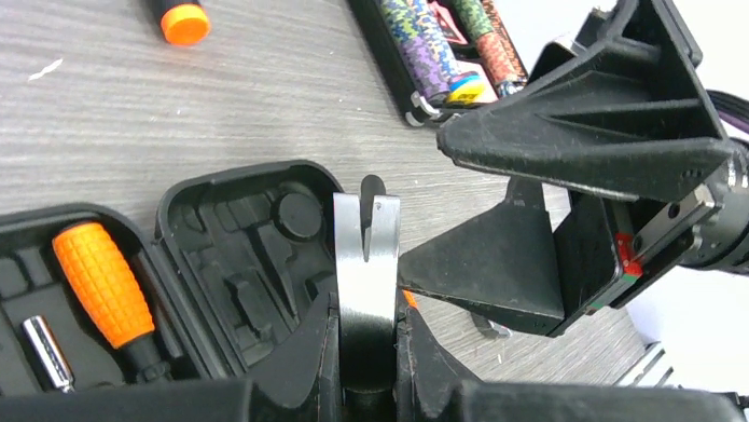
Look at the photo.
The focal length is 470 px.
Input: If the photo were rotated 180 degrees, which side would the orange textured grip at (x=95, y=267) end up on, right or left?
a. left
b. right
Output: b
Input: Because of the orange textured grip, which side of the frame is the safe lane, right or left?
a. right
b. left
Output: a
